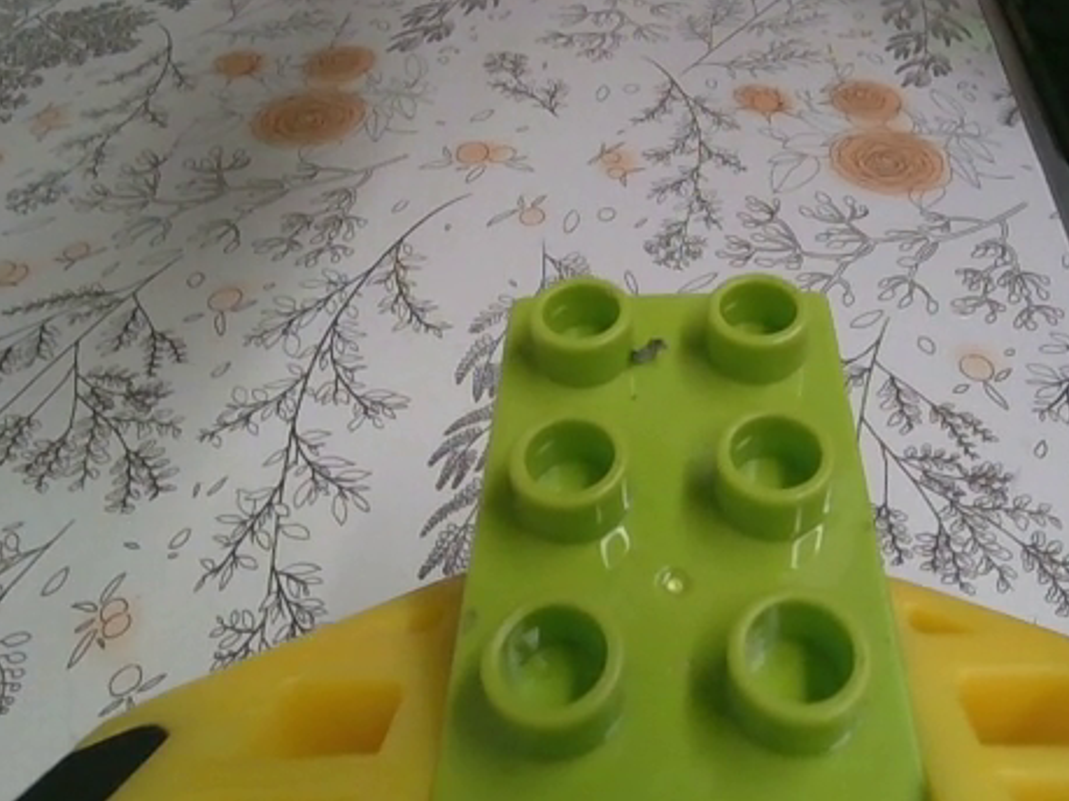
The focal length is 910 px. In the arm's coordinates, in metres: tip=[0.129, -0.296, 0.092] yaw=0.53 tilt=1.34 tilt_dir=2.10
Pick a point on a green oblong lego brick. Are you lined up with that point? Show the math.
Green oblong lego brick: at (664, 543)
Where the gripper would land if lowered straight down: (677, 622)
Offset right in the picture ≈ 0.000 m
Offset up in the picture ≈ -0.007 m, after correcting for the viewing angle (in raw pixels, the point is above the landing spot)
Picture right, in the arm's axes = (cos(yaw), sin(yaw)) = (cos(0.53), sin(0.53)) = (0.863, 0.506)
Picture up, in the arm's axes = (-sin(yaw), cos(yaw)) = (-0.506, 0.863)
Move = offset right * picture right + offset up * picture up = 0.000 * (0.863, 0.506) + (-0.007) * (-0.506, 0.863) = (0.004, -0.006) m
Target = tip + move = (0.129, -0.296) + (0.004, -0.006) = (0.133, -0.302) m
Length of the move = sqrt(0.004^2 + (-0.006)^2) = 0.007 m
Lined up (within 0.02 m)? 0.007 < 0.02, so yes
